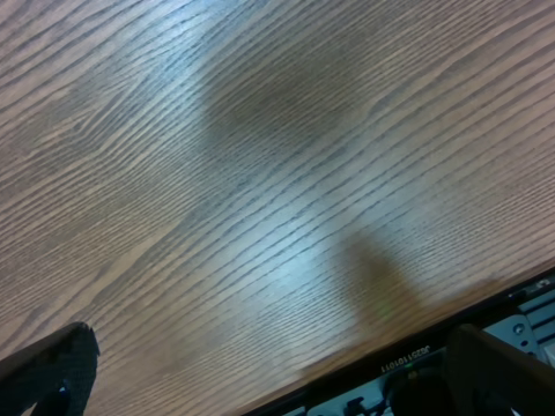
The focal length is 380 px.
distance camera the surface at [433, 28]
About 22.6 cm.
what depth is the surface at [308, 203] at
About 27.2 cm.
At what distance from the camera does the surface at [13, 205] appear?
About 25.7 cm.
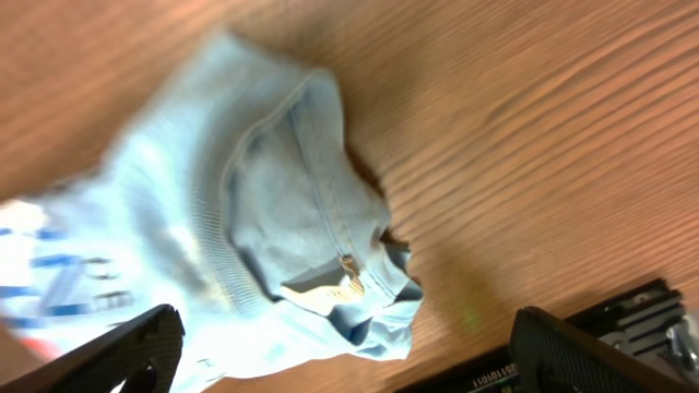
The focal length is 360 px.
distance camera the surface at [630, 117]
About 21.6 cm.
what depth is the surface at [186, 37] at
About 17.5 cm.
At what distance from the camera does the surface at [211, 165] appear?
About 16.4 cm.
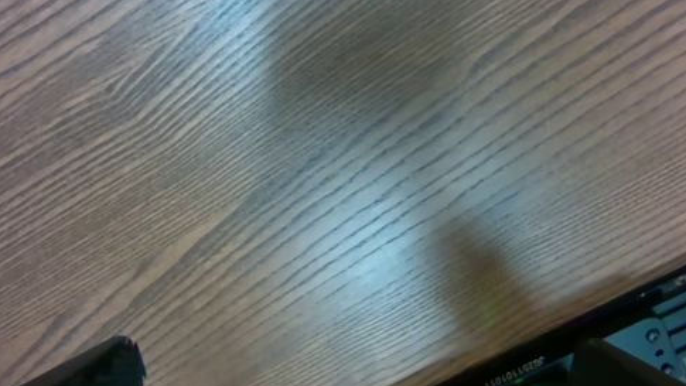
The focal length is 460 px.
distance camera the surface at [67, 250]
About 28.2 cm.
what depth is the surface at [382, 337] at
About 32.1 cm.
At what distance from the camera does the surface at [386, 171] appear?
About 26.6 cm.
